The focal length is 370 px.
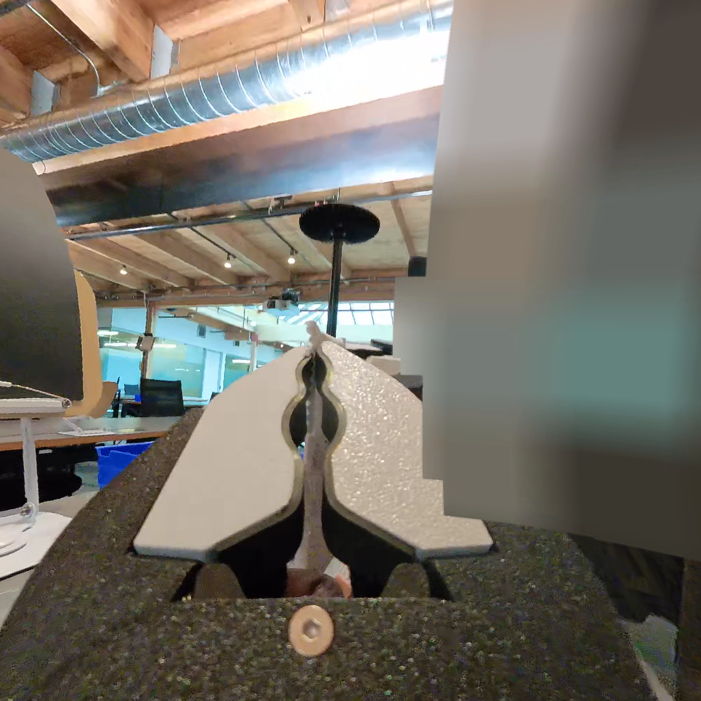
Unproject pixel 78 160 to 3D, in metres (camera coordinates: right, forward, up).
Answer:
(-2.264, 3.001, 1.550)

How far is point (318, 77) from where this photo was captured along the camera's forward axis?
1968mm

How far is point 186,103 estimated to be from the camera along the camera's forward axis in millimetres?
2163

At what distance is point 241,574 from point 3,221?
0.671m

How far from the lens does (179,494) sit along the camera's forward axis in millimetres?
68

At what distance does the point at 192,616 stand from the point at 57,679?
0.016 m

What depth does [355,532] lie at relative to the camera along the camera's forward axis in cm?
6.7

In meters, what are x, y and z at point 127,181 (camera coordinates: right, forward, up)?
(-1.830, 2.985, 1.355)

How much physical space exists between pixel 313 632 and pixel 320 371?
7.5 cm

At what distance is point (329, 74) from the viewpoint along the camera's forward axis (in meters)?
1.951

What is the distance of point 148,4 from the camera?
2.447m

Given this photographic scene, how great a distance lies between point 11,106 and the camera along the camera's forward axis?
278.7cm

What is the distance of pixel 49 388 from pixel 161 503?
55.5 centimetres

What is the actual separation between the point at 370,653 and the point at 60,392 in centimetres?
60.3

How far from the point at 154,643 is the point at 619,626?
65 millimetres

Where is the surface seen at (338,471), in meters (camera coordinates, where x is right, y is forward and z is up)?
(-0.003, 0.076, -0.026)

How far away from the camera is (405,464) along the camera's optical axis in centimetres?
8.0

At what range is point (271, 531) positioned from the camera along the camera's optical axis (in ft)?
0.213
